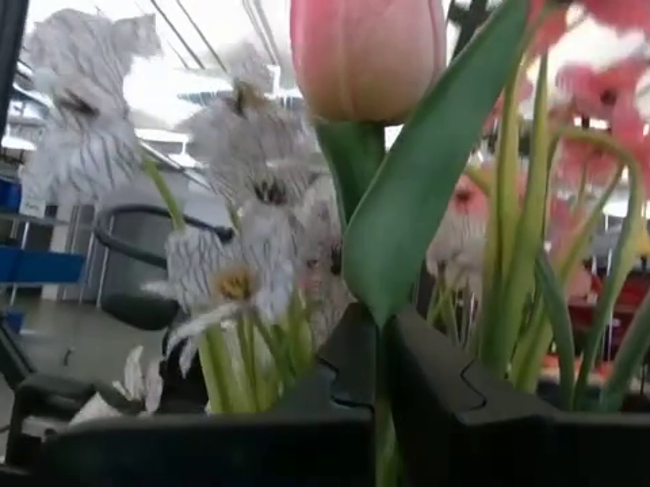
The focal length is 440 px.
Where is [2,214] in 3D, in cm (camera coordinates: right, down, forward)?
(-231.0, -20.8, 319.8)

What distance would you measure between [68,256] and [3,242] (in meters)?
0.544

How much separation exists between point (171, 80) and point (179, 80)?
6.1cm

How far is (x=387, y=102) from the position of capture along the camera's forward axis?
0.098 metres

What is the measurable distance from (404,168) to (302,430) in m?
0.070

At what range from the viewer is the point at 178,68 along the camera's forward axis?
3.379 meters

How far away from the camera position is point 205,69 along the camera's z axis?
11.292 ft

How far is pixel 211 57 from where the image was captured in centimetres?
341.2

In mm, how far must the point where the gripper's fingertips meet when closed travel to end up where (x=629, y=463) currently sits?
75

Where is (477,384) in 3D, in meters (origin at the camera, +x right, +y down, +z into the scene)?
(0.023, 0.021, 0.065)

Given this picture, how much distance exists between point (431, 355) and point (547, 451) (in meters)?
0.039

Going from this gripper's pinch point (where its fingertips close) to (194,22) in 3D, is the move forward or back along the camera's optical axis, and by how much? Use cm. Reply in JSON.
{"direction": "forward", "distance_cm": 313.5}

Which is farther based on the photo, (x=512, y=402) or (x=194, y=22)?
(x=194, y=22)

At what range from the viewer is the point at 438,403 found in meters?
0.064

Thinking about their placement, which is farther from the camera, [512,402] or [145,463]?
[512,402]

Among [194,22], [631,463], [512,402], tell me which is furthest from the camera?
[194,22]

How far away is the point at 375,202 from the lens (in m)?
0.096

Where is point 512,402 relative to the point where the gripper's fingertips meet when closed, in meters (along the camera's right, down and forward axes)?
(0.012, 0.003, -0.048)

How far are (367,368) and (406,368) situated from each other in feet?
0.040

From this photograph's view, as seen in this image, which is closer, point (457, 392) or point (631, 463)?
point (631, 463)

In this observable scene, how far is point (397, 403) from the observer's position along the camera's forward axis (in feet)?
0.287

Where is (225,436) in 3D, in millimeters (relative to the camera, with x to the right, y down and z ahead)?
(-8, 15, 34)

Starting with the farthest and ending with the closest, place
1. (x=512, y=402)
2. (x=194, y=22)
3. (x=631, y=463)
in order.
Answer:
1. (x=194, y=22)
2. (x=512, y=402)
3. (x=631, y=463)

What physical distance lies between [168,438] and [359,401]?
32mm

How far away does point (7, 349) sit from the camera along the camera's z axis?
0.487 metres

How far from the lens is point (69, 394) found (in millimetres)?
253
